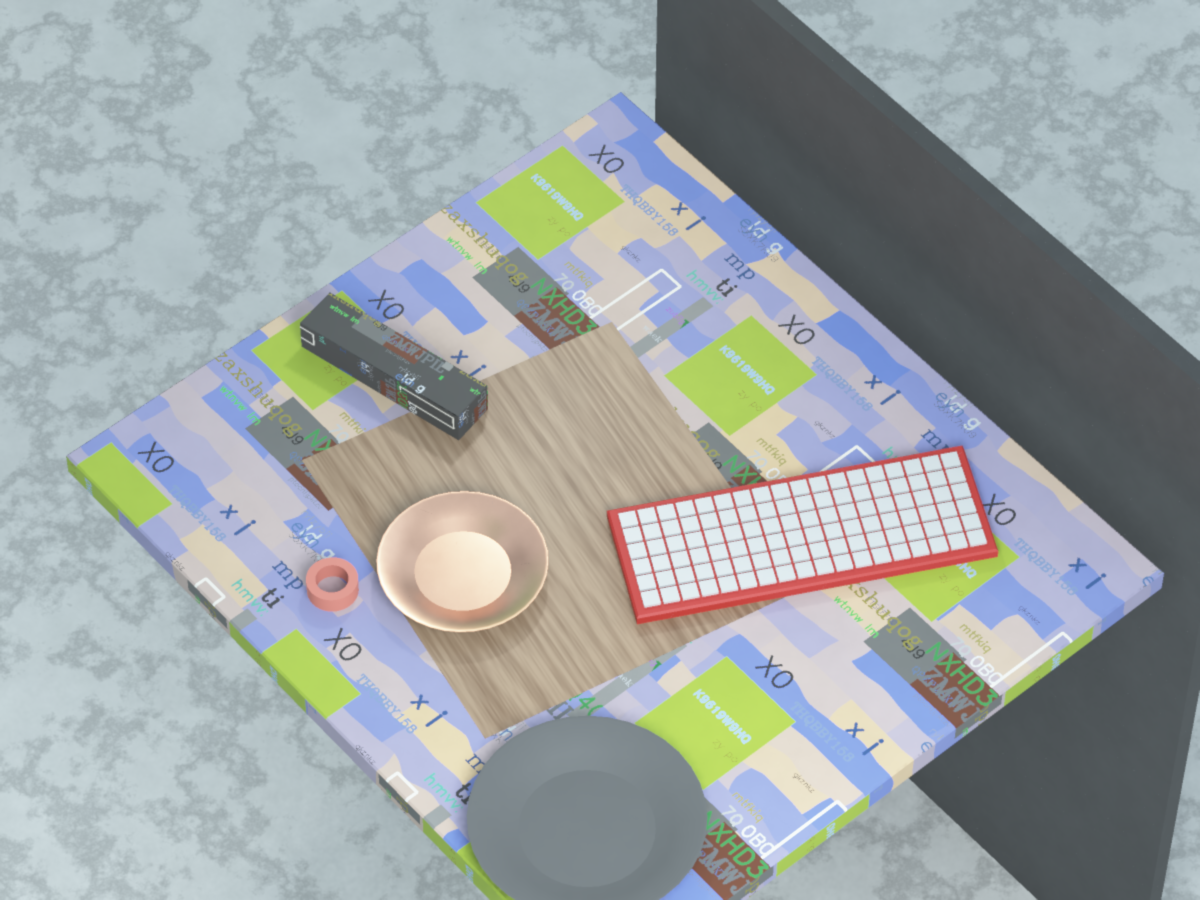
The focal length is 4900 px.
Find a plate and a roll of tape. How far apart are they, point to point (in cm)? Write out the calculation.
Plate: pixel (587, 813), depth: about 456.0 cm
Roll of tape: pixel (332, 570), depth: about 471.4 cm
Gap across the image: about 33.1 cm
Depth gap = 471.4 - 456.0 = 15.4 cm
Distance = sqrt(gap across the image^2 + depth gap^2) = sqrt(33.1^2 + 15.4^2) = 36.5 cm
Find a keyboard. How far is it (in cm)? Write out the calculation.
Location: (801, 534)
Edges: (621, 567), (981, 500)
Size in the image = sqrt((981 - 621)^2 + (567 - 500)^2) = 366 px
Actual size: about 35.8 cm
Distance from the camera = focal length * actual size / size in the image = 4900 * 35.8 / 366 = 479.3 cm
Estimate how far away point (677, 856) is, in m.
4.518
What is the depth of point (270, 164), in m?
6.134
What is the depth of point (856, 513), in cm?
474.7
